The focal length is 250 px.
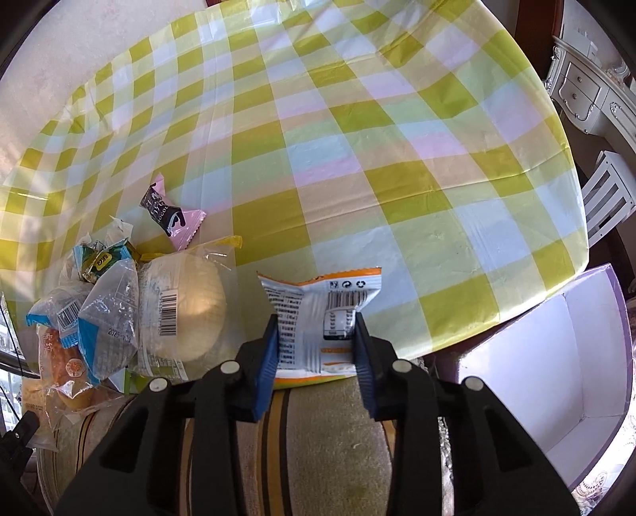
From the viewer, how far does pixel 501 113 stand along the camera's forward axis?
0.168 m

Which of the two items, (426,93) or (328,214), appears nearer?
(328,214)

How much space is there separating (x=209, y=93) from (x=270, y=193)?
0.278 meters

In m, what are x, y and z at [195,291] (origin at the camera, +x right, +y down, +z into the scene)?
(-0.068, 0.017, 0.126)

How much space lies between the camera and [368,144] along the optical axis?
0.204m

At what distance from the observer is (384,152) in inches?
7.77

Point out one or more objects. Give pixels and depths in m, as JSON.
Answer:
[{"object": "checked tablecloth", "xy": [358, 159], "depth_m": 0.197}, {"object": "small pink-and-black sweet", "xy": [170, 214], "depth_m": 0.174}, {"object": "white-and-orange packet", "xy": [318, 314], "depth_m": 0.116}, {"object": "round pale bun", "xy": [190, 314], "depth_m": 0.120}]

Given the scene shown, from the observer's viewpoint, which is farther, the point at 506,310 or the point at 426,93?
the point at 426,93

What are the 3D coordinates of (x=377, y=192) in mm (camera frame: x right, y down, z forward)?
(47, -54, 180)

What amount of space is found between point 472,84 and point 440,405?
305 mm

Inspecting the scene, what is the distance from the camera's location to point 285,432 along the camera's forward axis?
107mm

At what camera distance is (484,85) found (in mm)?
168

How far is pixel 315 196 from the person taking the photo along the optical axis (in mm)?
186

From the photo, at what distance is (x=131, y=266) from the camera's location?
11.7cm

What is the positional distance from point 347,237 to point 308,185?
2.28 inches

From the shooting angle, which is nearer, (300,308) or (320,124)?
(300,308)

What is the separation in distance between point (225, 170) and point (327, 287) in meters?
0.166

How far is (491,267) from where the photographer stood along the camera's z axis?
5.66 inches
